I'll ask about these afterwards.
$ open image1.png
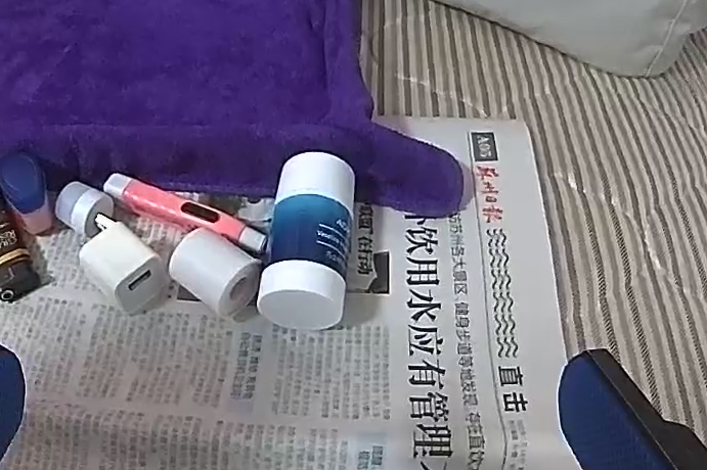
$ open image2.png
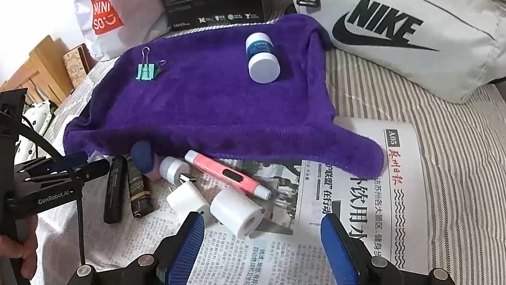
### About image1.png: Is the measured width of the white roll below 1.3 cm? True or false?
False

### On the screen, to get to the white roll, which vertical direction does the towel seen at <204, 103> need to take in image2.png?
Down

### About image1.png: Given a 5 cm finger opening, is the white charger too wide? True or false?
False

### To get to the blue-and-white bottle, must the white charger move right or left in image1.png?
Right

